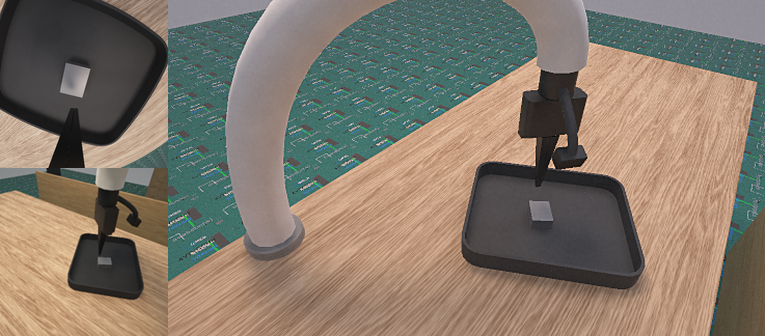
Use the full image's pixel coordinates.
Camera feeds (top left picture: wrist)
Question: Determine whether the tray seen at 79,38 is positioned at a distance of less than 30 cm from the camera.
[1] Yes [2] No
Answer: 1

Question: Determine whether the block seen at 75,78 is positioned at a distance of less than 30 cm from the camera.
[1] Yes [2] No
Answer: 1

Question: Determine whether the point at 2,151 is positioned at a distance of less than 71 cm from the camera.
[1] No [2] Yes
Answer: 2

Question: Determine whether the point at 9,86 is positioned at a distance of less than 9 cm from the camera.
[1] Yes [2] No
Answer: 2

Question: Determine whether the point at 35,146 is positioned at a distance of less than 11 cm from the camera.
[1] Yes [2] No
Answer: 2

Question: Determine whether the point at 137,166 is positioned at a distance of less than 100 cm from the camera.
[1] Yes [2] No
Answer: 2

